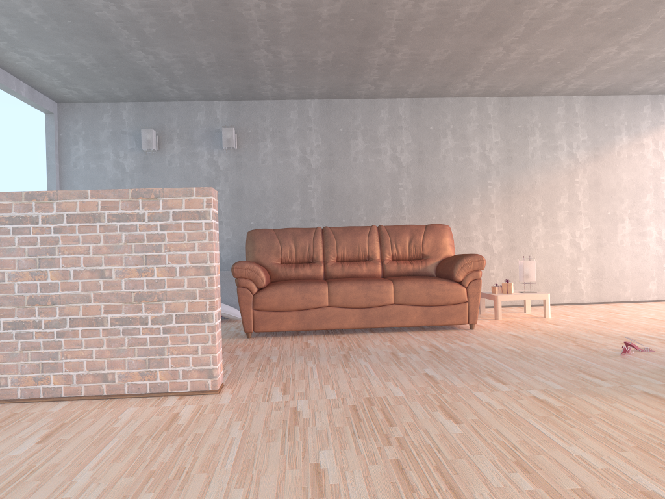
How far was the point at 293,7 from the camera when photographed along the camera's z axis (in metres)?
4.13

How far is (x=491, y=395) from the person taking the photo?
2.75 meters

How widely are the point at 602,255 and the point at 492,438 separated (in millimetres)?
5411

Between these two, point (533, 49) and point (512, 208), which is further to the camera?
point (512, 208)

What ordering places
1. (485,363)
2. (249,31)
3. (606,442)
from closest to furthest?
(606,442) < (485,363) < (249,31)

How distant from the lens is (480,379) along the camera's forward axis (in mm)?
3096

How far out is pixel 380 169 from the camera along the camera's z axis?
21.9 feet

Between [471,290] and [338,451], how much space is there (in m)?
3.16

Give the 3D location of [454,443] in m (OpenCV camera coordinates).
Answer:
(0.44, 0.70, 2.09)

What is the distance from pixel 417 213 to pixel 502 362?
335 centimetres

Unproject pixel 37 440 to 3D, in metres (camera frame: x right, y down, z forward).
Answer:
(-1.16, 0.75, 2.26)

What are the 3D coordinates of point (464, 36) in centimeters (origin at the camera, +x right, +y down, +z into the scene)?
(110, -178, 481)

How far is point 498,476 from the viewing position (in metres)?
1.77

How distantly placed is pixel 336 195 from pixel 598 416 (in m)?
4.60

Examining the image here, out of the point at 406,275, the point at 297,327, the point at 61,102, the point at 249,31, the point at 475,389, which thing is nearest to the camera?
the point at 475,389

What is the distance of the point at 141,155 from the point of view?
6516 mm

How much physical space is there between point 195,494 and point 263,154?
5234mm

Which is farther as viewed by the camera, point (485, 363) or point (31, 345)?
point (485, 363)

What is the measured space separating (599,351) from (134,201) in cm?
305

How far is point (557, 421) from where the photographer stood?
2312mm

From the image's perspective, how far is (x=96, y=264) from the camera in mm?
2905

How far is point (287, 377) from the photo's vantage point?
3.27 m
